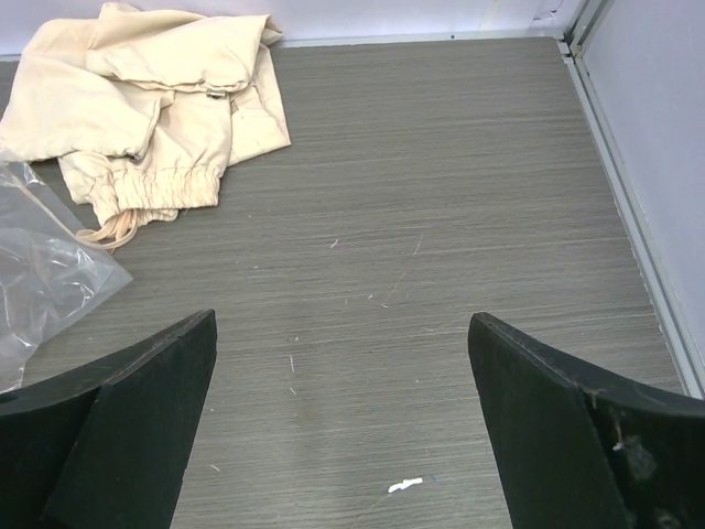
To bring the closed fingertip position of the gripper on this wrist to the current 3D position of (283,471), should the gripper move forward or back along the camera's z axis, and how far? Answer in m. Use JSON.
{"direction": "forward", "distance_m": 0.238}

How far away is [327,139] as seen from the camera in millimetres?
534

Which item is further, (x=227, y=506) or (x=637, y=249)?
(x=637, y=249)

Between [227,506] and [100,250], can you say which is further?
[100,250]

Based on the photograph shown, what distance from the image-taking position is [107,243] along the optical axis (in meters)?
0.474

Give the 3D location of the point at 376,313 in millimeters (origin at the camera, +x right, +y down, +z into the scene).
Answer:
(30, 45, 447)

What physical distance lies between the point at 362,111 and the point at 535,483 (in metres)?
0.520

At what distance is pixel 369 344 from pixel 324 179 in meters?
0.203

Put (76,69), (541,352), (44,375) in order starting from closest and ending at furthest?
(541,352) → (44,375) → (76,69)

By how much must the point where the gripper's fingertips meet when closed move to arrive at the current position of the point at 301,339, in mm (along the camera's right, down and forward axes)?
(-43, 53, 286)

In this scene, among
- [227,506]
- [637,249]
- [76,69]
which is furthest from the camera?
[76,69]

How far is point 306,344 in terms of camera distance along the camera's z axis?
433 millimetres

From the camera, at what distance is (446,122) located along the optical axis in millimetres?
546

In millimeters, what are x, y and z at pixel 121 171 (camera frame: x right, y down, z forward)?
(-242, -106, 462)

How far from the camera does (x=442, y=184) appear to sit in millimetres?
510

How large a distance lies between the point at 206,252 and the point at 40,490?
0.423m

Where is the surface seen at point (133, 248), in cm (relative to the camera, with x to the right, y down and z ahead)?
(-23.4, -2.3, 47.4)

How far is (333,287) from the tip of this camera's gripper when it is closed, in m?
0.309

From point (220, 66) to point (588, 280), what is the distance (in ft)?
1.623

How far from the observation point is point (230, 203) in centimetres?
49.7

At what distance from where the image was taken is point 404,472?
0.388 m

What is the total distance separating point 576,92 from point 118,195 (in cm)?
58.3

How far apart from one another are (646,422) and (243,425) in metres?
0.389

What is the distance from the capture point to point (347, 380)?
42.0cm

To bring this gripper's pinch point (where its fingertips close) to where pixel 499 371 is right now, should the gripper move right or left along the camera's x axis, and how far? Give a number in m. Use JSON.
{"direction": "right", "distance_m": 0.045}

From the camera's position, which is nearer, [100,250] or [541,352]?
[541,352]

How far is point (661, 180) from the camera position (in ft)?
1.630
